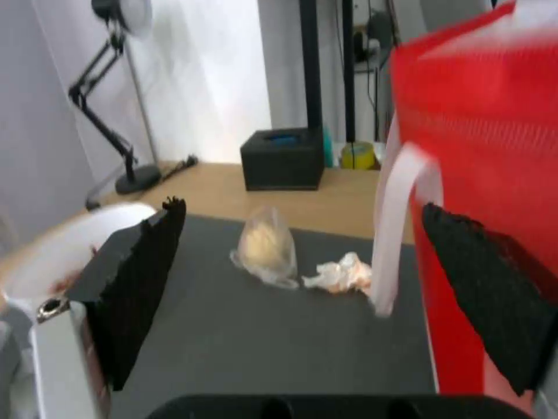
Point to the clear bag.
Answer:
(264,247)

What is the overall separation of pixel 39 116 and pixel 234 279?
44.14 inches

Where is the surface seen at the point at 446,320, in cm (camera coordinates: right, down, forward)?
(9.5, 4.8, 16.2)

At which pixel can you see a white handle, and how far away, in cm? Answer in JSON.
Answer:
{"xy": [394, 227], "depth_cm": 15.7}

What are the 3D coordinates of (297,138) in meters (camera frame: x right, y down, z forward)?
(0.046, -0.141, 0.745)

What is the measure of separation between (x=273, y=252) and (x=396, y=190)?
34.2 centimetres

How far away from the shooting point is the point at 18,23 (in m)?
1.05

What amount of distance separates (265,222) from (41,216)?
1101mm

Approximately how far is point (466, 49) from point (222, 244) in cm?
52.3

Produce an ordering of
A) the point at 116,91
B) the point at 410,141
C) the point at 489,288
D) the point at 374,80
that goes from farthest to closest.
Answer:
the point at 374,80 → the point at 116,91 → the point at 410,141 → the point at 489,288

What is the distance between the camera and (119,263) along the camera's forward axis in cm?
8.0

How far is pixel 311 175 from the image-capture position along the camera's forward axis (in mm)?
715

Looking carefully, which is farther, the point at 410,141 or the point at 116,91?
the point at 116,91

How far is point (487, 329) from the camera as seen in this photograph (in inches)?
3.32

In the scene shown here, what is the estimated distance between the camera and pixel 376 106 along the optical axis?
188.1 cm

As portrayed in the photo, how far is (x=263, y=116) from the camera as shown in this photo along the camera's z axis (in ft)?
2.85

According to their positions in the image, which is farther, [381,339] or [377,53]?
[377,53]

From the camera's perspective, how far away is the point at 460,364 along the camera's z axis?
0.15m

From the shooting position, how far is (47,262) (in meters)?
0.50
